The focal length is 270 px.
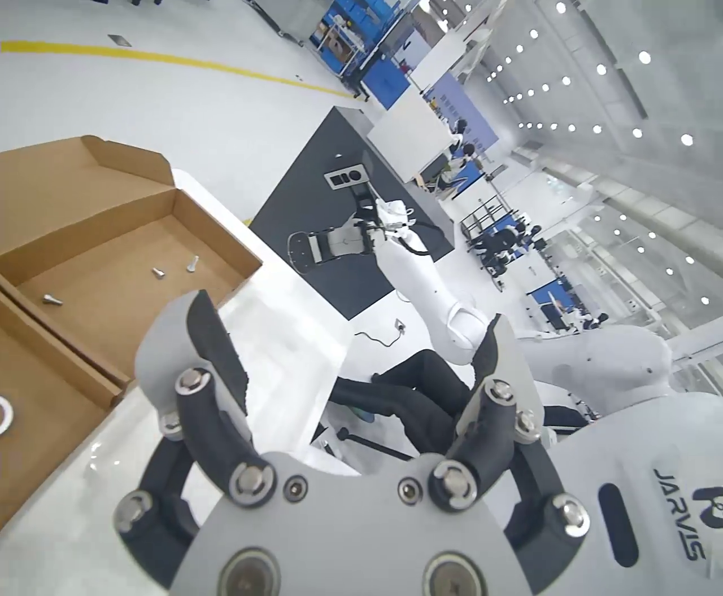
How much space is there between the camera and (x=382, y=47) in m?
5.238

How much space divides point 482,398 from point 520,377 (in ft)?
0.069

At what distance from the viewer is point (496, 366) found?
0.305ft

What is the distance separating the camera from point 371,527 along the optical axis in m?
0.051

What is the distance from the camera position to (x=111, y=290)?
1.320 ft

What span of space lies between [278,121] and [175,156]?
1.601m

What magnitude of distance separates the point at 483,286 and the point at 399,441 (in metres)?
3.985

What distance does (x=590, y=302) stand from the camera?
5698 mm

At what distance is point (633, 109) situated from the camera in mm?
4563

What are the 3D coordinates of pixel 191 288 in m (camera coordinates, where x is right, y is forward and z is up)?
(-0.299, 0.494, 0.025)

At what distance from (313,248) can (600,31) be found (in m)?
7.185

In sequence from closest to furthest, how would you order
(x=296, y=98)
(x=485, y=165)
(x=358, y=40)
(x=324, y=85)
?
(x=296, y=98) < (x=324, y=85) < (x=358, y=40) < (x=485, y=165)

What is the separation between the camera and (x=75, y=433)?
0.297 metres

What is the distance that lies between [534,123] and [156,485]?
8693mm

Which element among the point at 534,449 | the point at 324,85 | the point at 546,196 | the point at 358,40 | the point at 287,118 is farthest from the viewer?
the point at 546,196

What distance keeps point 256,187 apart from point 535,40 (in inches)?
289.52

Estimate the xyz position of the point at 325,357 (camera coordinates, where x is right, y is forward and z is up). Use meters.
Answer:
(-0.063, 0.639, -0.132)

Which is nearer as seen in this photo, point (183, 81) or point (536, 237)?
point (183, 81)

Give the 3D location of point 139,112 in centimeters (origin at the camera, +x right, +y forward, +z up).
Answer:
(-133.8, 158.4, 119.0)

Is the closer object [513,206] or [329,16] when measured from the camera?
[329,16]

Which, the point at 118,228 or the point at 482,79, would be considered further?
the point at 482,79

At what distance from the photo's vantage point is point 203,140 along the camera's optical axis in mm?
1870

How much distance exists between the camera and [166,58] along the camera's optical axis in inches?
79.28
